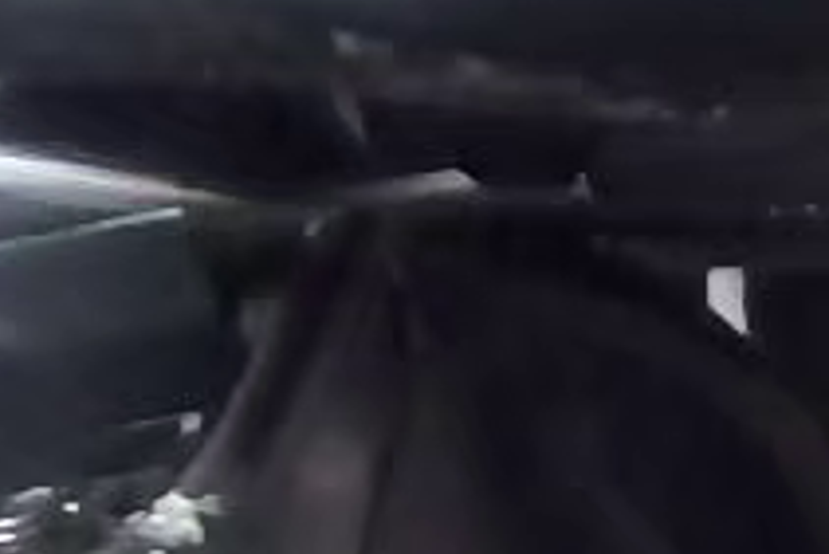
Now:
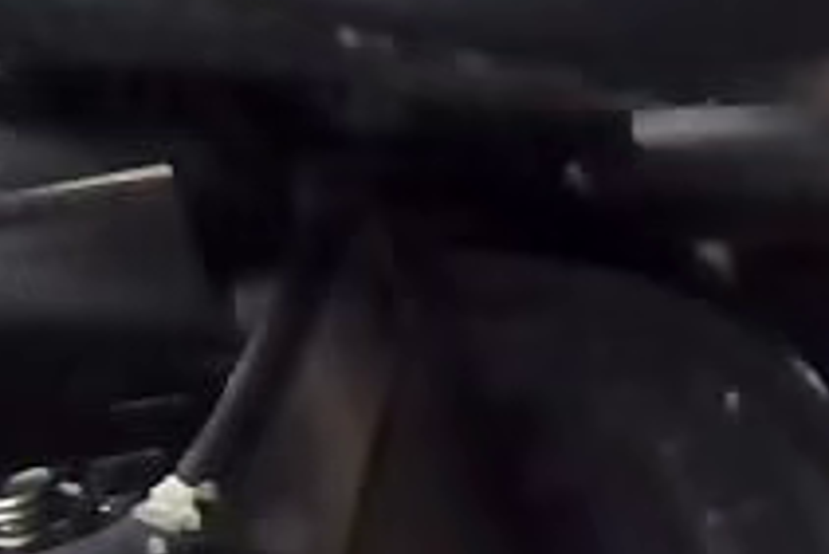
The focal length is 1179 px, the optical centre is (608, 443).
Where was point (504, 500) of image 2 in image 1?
moved
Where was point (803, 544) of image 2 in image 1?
moved
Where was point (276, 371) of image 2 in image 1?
on the gripper
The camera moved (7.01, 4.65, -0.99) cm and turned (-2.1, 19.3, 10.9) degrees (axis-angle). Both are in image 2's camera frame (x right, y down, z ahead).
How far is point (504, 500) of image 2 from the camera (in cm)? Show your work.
Same point in image 1: it moved, so can't triangulate
Estimated depth ≈ 8.0 cm
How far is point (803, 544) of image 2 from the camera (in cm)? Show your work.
Same point in image 1: it moved, so can't triangulate
Estimated depth ≈ 8.3 cm
